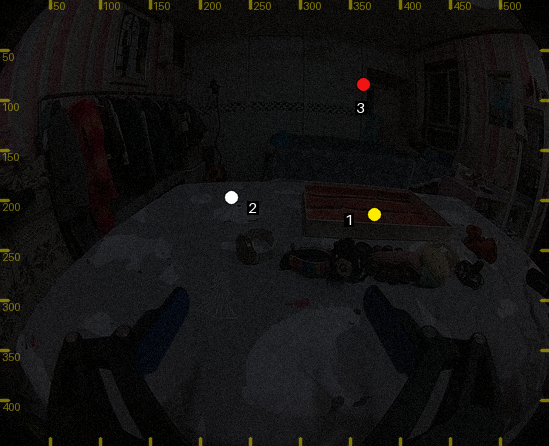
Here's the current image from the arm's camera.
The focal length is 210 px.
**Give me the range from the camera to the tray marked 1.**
46.0 cm.

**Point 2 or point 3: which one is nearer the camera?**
Point 2.

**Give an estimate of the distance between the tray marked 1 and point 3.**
359.2 cm.

